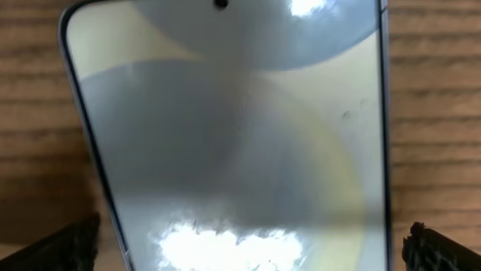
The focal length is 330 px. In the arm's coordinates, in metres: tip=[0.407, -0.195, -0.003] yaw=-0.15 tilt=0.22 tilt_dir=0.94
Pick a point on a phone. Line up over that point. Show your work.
Phone: pixel (228, 67)
Where the gripper would land: (250, 243)
Error right in the picture ≈ -0.005 m
Error up in the picture ≈ 0.050 m
Picture right, in the arm's axes = (cos(yaw), sin(yaw)) = (cos(-0.15), sin(-0.15)) = (0.989, -0.149)
Picture up, in the arm's axes = (-sin(yaw), cos(yaw)) = (0.149, 0.989)
Move = error right * picture right + error up * picture up = -0.005 * (0.989, -0.149) + 0.050 * (0.149, 0.989) = (0.003, 0.050) m
Goal = tip + move = (0.407, -0.195) + (0.003, 0.050) = (0.410, -0.145) m
Distance to move = sqrt(0.003^2 + 0.050^2) = 0.050 m
Already lined up (within 0.02 m)? 0.050 >= 0.02, so no
